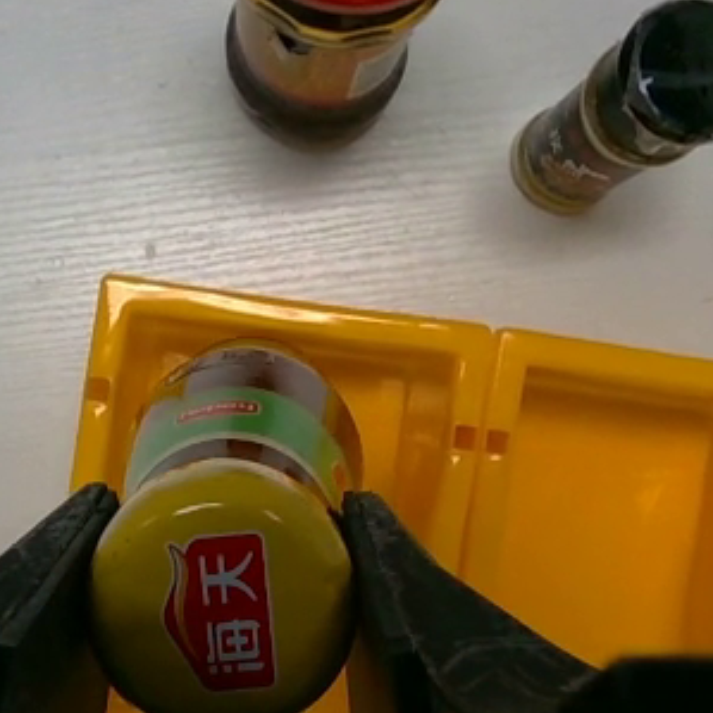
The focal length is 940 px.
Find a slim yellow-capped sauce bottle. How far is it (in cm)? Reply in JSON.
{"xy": [222, 573], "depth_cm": 11.0}
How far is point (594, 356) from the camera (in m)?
0.284
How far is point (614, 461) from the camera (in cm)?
36.1
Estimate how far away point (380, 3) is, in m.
0.232
